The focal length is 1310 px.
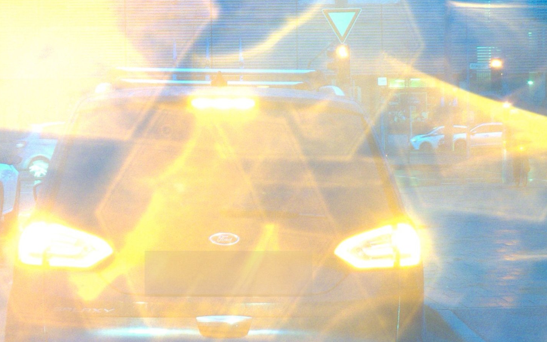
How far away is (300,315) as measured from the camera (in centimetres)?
509

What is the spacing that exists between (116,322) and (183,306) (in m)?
0.27

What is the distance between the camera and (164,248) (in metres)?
5.05

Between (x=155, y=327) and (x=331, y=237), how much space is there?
77 centimetres

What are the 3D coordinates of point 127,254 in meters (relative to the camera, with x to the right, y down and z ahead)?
(-0.58, 0.33, 5.18)

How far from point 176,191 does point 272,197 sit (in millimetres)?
377

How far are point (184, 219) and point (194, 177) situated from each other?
0.56 ft

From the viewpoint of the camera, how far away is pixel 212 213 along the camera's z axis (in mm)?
5144

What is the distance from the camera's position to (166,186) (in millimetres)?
5105

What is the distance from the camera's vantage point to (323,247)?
16.9 feet

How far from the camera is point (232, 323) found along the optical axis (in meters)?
5.08

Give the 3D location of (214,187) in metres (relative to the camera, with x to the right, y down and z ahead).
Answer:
(-0.23, 0.06, 5.10)

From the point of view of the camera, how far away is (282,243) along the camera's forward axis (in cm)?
512

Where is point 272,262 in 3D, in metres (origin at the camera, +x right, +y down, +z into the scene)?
(0.00, 0.35, 5.11)

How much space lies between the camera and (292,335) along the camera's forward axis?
16.6 feet

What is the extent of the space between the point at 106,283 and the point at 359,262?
0.99 metres

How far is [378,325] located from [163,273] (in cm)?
86

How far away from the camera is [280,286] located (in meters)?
5.10
